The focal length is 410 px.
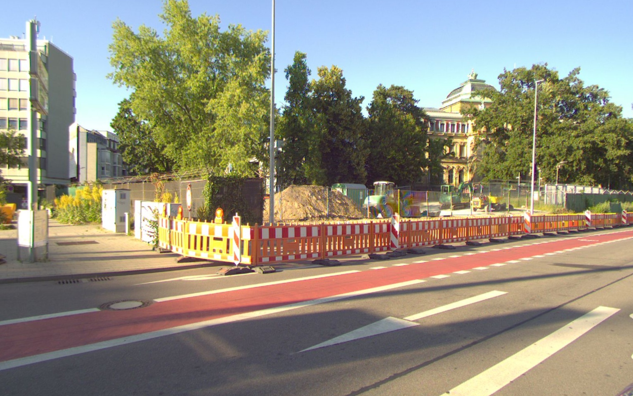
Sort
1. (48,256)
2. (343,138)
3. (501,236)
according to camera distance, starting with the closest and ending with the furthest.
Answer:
(48,256)
(501,236)
(343,138)

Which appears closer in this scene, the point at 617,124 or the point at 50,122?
the point at 617,124

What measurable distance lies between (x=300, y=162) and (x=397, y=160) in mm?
12748

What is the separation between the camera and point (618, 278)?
348 inches

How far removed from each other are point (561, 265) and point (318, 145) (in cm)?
3716

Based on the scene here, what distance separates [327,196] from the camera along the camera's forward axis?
26620 millimetres

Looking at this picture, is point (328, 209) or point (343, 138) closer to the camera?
point (328, 209)

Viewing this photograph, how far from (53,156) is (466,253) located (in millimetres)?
78664

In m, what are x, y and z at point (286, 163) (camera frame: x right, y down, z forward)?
(-3.60, -3.88, 47.65)

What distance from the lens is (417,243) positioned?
47.7 ft

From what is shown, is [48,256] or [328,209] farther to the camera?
[328,209]

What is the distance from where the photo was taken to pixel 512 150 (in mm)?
69387

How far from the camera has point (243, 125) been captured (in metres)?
35.2

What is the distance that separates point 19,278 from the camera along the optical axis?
312 inches

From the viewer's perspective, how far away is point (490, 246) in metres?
15.6

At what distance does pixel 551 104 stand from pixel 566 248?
2221 inches

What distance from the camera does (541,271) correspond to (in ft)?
31.8

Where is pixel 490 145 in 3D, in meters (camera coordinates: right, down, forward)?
(31.29, -9.02, 76.79)

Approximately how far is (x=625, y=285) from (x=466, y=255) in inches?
194

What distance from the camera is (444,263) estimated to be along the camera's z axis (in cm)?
1116

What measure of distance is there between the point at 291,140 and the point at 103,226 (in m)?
32.0

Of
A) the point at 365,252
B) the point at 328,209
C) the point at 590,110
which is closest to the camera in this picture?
the point at 365,252

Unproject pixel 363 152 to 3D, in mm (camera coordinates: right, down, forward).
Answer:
(5774, -5486, 51716)
